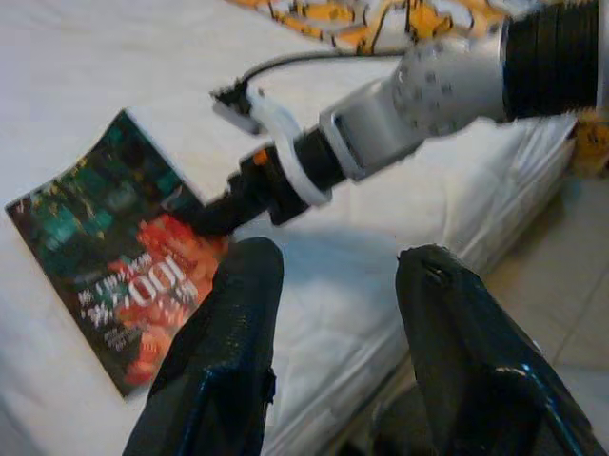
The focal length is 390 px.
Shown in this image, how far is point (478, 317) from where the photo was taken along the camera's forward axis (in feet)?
0.222

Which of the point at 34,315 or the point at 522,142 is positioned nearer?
the point at 34,315

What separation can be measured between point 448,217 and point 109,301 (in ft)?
1.130

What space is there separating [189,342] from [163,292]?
25.6 cm

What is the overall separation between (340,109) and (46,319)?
0.900 ft

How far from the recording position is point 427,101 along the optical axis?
0.706 feet

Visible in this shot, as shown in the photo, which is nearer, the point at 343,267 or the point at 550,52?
the point at 550,52

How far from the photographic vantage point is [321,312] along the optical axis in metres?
0.341

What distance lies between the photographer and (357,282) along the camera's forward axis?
0.367 metres

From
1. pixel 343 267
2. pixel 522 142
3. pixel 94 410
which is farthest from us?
pixel 522 142

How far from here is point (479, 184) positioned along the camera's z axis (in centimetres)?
47.3

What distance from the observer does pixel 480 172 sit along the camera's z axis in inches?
18.98

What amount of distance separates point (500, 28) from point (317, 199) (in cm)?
14.0

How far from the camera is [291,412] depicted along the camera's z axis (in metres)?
0.320

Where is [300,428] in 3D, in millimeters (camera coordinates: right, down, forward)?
(-7, 172, 334)

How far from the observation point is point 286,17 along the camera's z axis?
28.01 inches

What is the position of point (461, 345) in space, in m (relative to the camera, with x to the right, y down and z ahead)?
(0.026, 0.020, 0.066)
